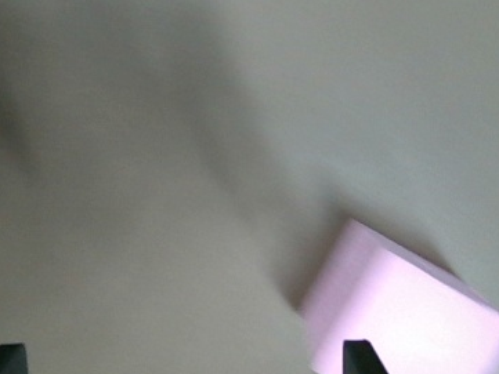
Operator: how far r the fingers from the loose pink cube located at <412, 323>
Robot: 101 mm in a straight line.
